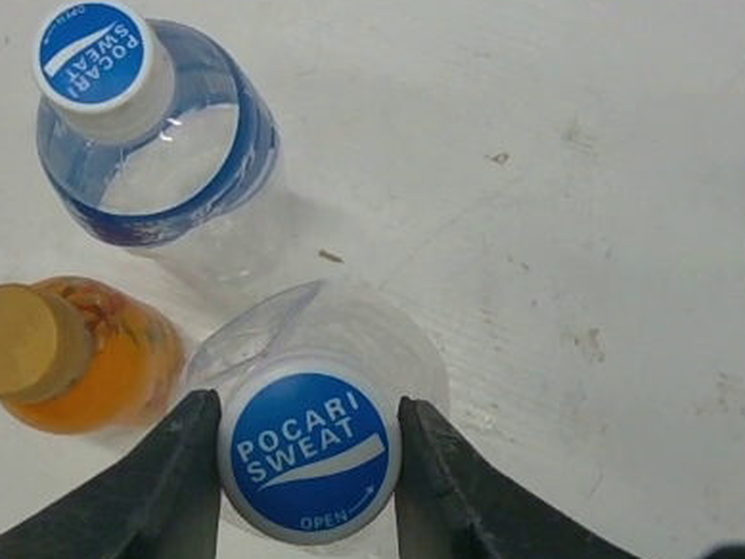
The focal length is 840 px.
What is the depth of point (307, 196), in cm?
40.0
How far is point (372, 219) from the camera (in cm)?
39.6
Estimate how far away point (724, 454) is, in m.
0.37
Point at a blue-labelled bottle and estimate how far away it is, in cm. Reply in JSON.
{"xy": [158, 136], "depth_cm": 21.7}
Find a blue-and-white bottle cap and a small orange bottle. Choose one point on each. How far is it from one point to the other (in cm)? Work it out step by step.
Blue-and-white bottle cap: at (309, 443), depth ≈ 13.4 cm
Small orange bottle: at (67, 351), depth ≈ 28.3 cm
Gap across the image ≈ 8.5 cm
Depth gap = 28.3 - 13.4 = 14.9 cm
Straight-line distance = sqrt(gap across the image^2 + depth gap^2) = sqrt(8.5^2 + 14.9^2) = 17.2 cm
